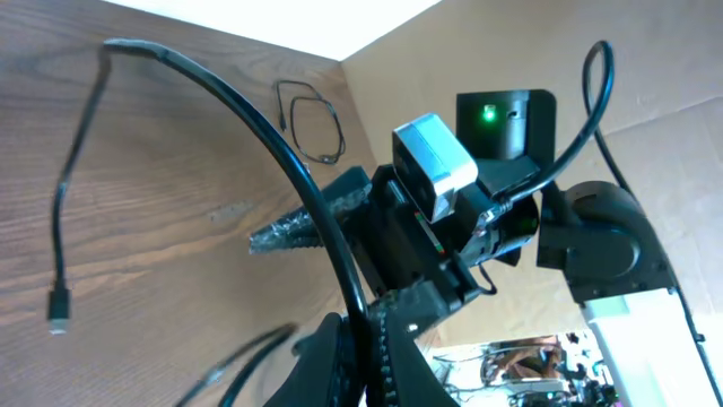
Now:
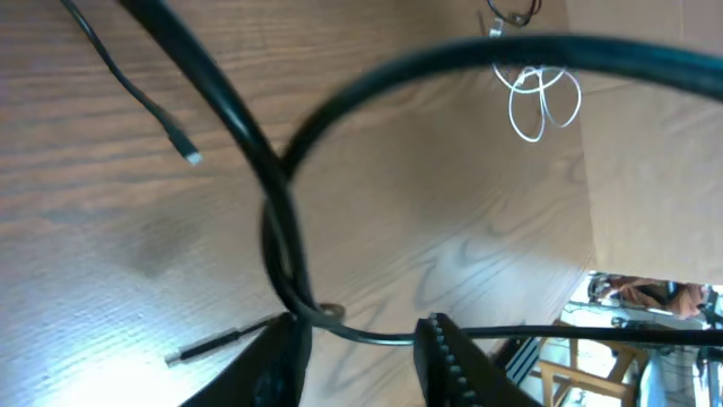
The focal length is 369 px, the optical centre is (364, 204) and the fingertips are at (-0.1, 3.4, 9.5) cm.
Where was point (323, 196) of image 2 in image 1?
[152, 314]
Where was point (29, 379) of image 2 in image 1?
out of view
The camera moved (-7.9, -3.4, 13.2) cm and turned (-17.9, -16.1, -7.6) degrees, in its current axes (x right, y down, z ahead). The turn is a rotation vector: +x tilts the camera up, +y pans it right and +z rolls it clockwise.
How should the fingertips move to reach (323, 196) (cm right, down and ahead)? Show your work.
Match in image 1: (152, 314)
Lens distortion: small
Without the rotation = (152, 314) rotated by (17.9, 16.1, 7.6) degrees = (274, 172)
Disparity in x = 274 - 323 = -49 px
Pixels from centre = 274 - 364 = -90 px
Depth = (focal length * move right - pixels from centre * move ahead) / disparity = (369 * (-7.9) - (-90) * 13.2) / (-49) = (-2915.1 - (-1188)) / (-49) = -1727.1 / (-49) = 35.2 cm
Right of the camera = (x - centre x) * depth / focal length = (323 - 364) * 35.2 / 369 = -3.9 cm
Down from the camera = (y - centre y) * depth / focal length = (196 - 204) * 35.2 / 369 = -0.8 cm
Offset = (right, down, depth) - fingertips = (-3.9, -0.8, 35.2) - (-0.1, 3.4, 9.5) = (-3.8, -4.2, 25.7) cm
Between the fingers? no
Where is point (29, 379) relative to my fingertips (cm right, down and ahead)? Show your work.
Match in image 1: out of view, so can't triangulate
Depth ~ 21.5 cm
Right of the camera ~ -19.7 cm
Down from the camera ~ 10.3 cm
Offset = (right, down, depth) - fingertips = (-19.7, 10.3, 21.5) - (-0.1, 3.4, 9.5) = (-19.6, 6.9, 12.0) cm
Between the fingers? no
